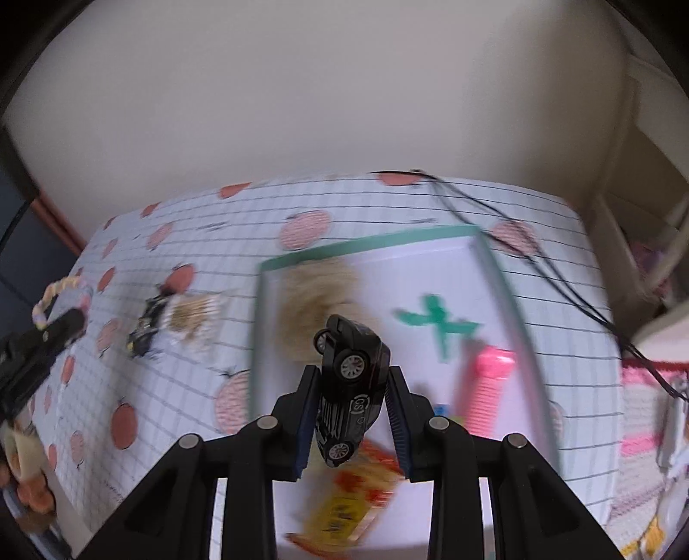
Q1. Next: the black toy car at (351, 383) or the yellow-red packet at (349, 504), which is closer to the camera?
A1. the black toy car

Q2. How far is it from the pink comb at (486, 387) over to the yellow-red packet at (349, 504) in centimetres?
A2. roughly 12.5 cm

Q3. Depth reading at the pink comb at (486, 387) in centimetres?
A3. roughly 16.4 cm

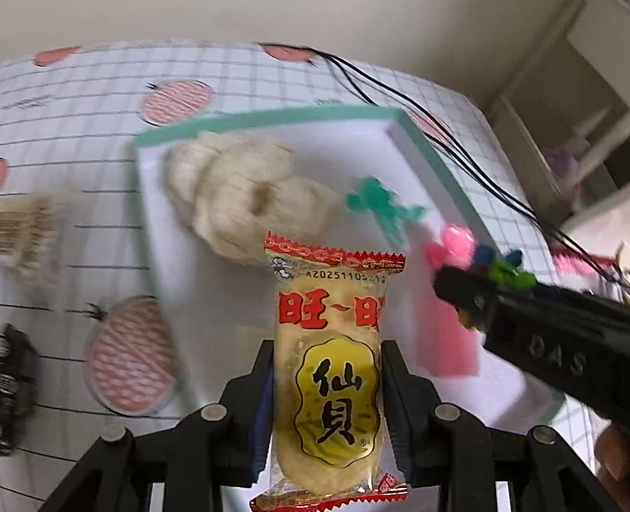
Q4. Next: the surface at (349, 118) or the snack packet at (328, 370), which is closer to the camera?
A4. the snack packet at (328, 370)

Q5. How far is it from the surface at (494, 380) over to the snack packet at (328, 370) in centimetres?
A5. roughly 17.9 cm

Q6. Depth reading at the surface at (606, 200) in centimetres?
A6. roughly 23.9 cm

